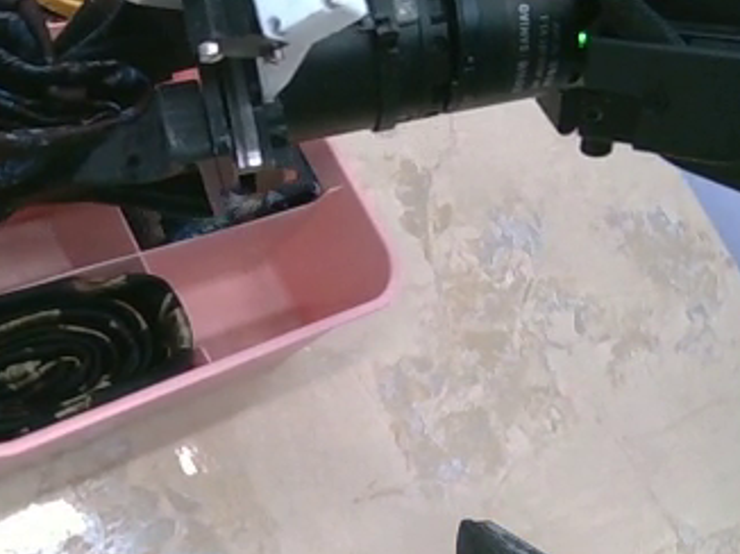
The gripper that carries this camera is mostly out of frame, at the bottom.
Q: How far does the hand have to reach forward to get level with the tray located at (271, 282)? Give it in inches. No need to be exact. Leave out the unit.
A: 11
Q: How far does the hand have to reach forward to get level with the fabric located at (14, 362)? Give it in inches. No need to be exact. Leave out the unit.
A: 7
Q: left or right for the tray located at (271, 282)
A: right
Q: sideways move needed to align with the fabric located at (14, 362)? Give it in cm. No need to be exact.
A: left by 9
